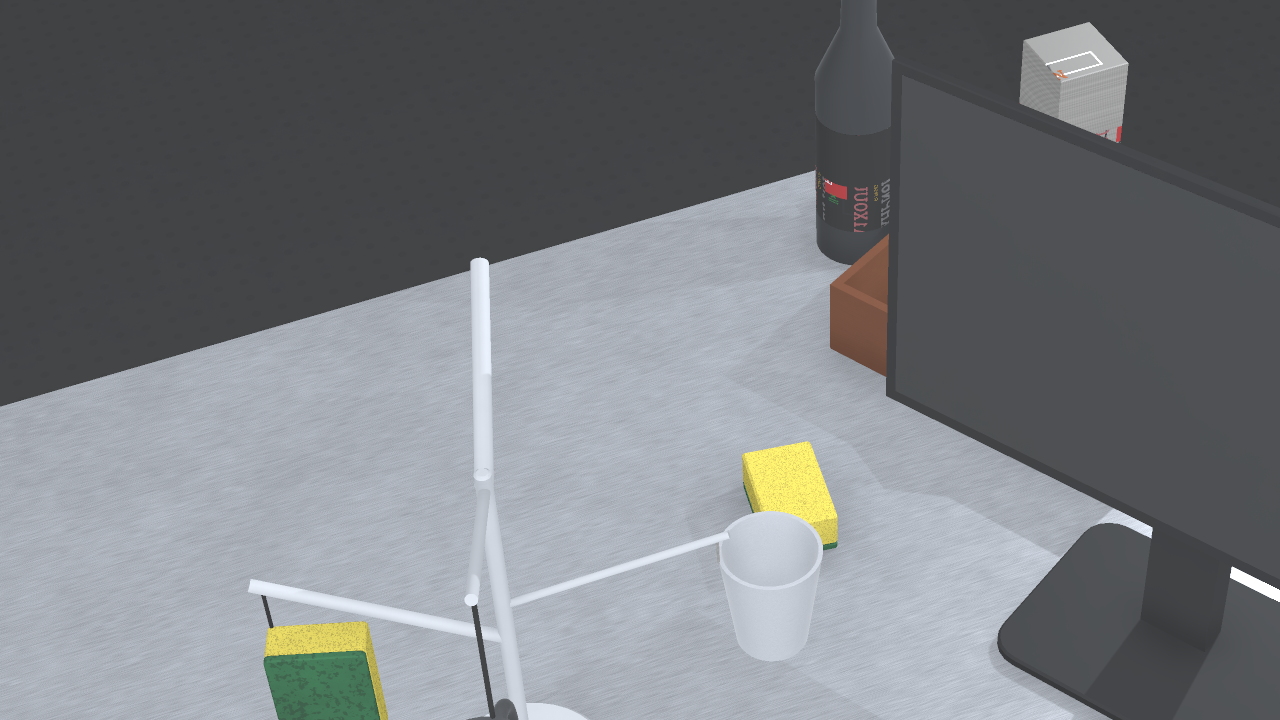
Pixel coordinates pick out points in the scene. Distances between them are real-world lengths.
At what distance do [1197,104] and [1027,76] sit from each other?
5.260 ft

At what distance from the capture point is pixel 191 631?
1814 mm

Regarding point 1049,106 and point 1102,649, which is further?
point 1049,106

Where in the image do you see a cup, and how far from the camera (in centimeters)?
(771,563), 158.6 centimeters

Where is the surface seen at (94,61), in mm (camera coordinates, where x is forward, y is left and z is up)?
(3814, 914, 500)

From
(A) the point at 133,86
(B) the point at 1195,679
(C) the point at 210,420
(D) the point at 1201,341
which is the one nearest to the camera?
(D) the point at 1201,341

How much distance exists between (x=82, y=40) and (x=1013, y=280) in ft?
8.535

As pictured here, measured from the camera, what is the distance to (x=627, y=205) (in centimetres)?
344.9

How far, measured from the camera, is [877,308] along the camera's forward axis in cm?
193.4

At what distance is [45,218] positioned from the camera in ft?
11.522

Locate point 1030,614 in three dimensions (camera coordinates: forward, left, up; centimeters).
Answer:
(176.1, -30.2, -19.7)

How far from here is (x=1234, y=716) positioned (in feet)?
5.507

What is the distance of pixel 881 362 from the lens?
1972 millimetres

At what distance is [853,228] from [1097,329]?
50.2 cm

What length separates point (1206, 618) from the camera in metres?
1.700

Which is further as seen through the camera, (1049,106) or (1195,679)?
(1049,106)

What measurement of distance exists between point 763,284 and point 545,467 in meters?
0.294

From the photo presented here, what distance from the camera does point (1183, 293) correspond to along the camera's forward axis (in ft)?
4.956
